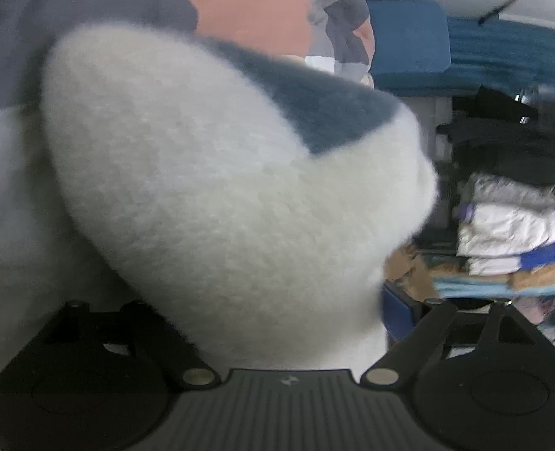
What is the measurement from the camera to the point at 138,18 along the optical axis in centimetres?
9.9

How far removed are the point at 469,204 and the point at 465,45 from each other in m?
1.269

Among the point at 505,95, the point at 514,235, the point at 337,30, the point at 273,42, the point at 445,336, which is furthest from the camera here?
the point at 505,95

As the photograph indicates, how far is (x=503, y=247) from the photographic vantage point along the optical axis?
123.7cm

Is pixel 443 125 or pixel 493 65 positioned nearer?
pixel 443 125

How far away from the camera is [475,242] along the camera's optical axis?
131.2 cm

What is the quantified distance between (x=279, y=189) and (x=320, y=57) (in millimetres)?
403

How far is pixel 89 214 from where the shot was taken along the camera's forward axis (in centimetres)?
7.9

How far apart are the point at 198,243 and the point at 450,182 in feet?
6.948

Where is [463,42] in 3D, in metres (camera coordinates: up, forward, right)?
(1.282, 1.621, 1.298)

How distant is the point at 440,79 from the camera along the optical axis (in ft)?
5.992

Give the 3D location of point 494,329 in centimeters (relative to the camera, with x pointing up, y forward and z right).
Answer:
(-3.2, 7.2, 6.3)

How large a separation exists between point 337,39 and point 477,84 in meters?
1.949

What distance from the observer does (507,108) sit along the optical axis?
4.510 ft

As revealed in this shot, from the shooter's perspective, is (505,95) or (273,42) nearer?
(273,42)

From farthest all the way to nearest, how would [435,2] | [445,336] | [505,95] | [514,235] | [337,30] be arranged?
[505,95] → [514,235] → [435,2] → [337,30] → [445,336]

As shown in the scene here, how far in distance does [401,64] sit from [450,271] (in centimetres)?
115.7

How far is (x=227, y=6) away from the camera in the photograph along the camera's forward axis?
0.152 meters

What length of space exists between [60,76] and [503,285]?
6.634 ft

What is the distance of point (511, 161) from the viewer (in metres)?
1.091

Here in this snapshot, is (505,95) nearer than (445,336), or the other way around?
(445,336)

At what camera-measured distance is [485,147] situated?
3.925ft

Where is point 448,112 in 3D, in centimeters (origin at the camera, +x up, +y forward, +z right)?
(82.4, 194.1, 125.2)
